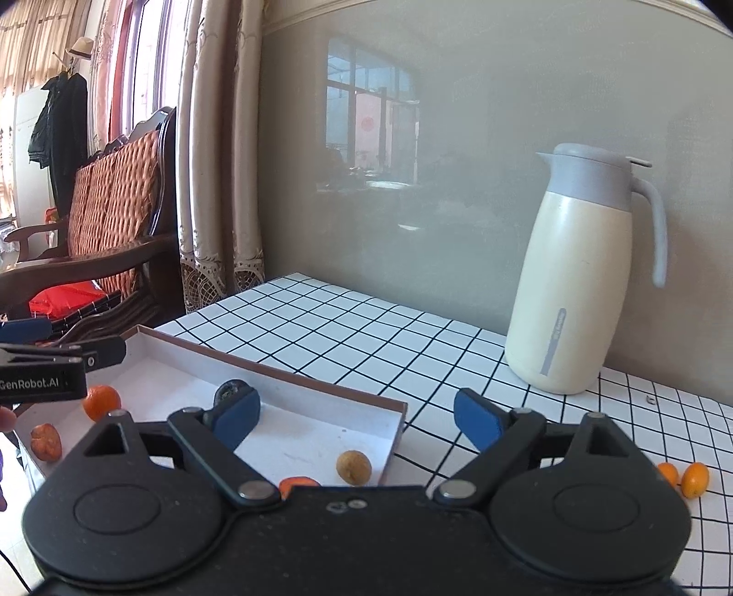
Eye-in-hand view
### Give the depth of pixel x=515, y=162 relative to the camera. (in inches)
Around 15.9in

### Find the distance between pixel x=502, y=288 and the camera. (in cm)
Around 47.5cm

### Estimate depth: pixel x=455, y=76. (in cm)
Around 40.5cm

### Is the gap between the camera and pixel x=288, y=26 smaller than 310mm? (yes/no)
No

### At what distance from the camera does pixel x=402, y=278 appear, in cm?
Around 57.0cm

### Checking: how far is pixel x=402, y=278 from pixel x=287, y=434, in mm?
Around 356mm

